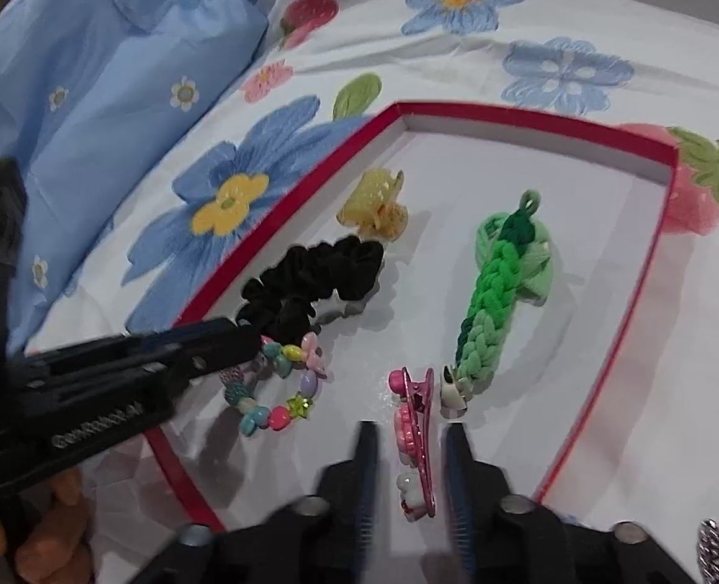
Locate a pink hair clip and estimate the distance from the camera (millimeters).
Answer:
[415,442], 129 millimeters

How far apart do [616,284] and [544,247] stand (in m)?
0.038

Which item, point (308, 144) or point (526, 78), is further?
point (308, 144)

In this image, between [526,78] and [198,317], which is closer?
[198,317]

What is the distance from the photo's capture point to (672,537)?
7.6cm

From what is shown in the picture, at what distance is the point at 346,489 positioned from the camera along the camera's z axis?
0.274 ft

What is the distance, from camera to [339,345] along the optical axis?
0.188m

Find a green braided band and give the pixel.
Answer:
[496, 294]

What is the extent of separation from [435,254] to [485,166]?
7.8 centimetres

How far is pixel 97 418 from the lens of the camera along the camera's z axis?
0.085 m

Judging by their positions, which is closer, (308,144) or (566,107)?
(566,107)

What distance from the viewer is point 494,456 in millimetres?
126

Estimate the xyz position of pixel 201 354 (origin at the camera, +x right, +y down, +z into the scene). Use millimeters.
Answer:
(-67, 24, 148)

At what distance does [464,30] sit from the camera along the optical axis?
30.0 centimetres

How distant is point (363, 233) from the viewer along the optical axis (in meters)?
0.220

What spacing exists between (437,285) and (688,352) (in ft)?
0.404

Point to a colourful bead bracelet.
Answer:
[280,386]

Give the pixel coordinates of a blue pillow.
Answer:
(87, 94)

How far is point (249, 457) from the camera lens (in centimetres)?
16.9

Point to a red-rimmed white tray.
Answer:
(597,375)

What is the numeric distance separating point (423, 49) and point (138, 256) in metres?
0.353

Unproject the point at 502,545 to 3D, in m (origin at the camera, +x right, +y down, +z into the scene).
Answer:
(0.028, 0.051, 0.060)

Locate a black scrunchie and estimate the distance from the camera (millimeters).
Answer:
(310,280), 187 millimeters
